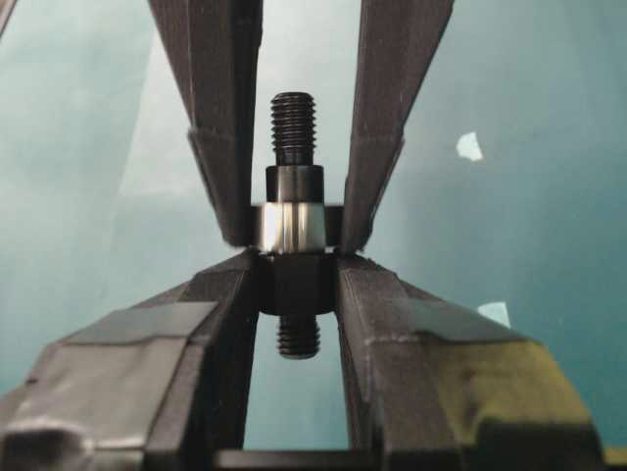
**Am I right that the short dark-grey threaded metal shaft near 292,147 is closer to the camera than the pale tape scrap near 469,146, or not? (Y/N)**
Y

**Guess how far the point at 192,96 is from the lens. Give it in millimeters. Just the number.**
127

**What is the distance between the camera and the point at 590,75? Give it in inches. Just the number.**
12.0

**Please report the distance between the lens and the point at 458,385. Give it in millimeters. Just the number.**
70

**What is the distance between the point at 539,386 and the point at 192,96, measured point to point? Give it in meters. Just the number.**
0.088

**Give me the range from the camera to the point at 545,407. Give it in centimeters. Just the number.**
6.7

